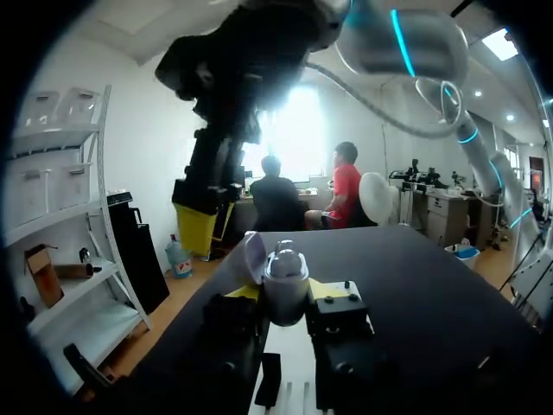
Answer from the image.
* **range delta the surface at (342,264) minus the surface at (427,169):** -1.54 m
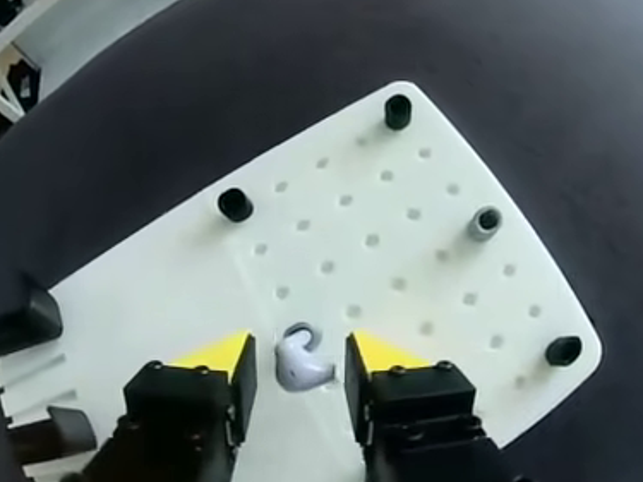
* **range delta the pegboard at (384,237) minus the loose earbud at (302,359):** 0.04 m
